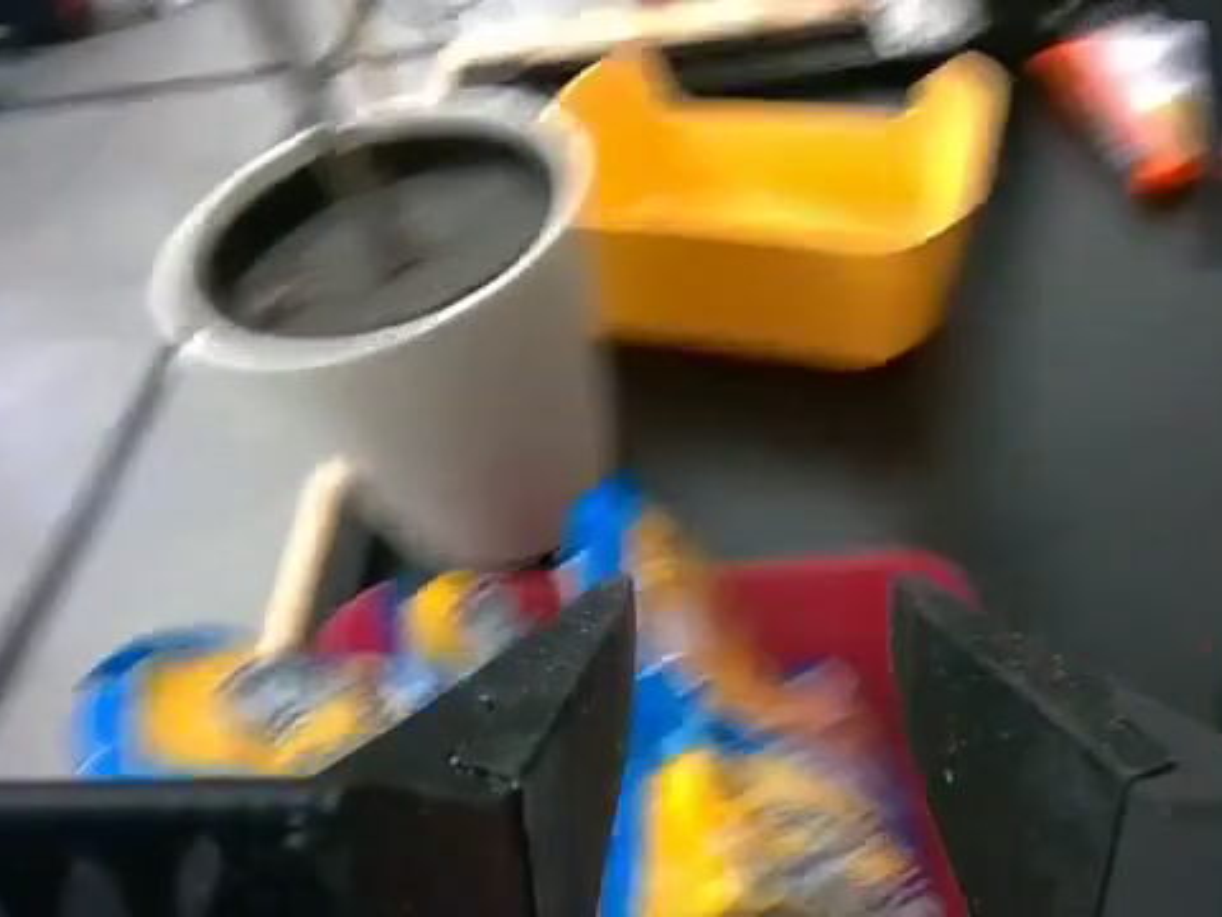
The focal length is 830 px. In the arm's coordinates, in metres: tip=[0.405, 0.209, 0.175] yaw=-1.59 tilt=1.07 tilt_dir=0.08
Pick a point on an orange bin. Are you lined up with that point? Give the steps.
Orange bin: at (803, 289)
Spot straight below the gripper: (811, 828)
Error right in the picture ≈ 0.016 m
Error up in the picture ≈ 0.221 m
Picture right, in the arm's axes = (cos(yaw), sin(yaw)) = (cos(-1.59), sin(-1.59)) = (-0.019, -1.000)
Picture up, in the arm's axes = (-sin(yaw), cos(yaw)) = (1.000, -0.019)
Move = error right × picture right + error up × picture up = 0.016 × (-0.019, -1.000) + 0.221 × (1.000, -0.019) = (0.221, -0.020) m
Goal = tip + move = (0.405, 0.209) + (0.221, -0.020) = (0.626, 0.189) m
Length of the move = √(0.221² + (-0.020)²) = 0.222 m
Lined up (within 0.02 m)? 0.222 ≥ 0.02, so no
